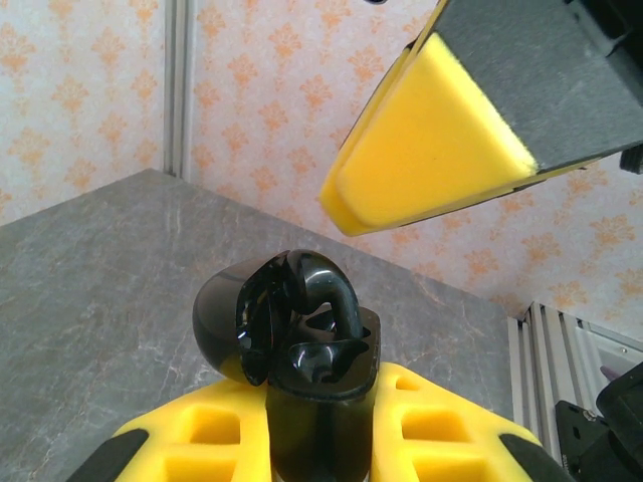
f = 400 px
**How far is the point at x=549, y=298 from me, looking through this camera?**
about 65.4 centimeters

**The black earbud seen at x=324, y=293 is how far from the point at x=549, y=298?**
about 69.0 centimeters

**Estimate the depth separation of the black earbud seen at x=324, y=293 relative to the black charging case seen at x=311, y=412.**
about 2.3 centimeters

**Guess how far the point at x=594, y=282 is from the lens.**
about 61.7 centimeters

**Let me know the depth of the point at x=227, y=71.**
about 70.3 centimeters

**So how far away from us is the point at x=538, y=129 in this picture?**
about 7.9 centimeters

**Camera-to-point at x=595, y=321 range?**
about 64.1 centimeters

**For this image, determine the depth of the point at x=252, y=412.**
about 6.7 centimeters

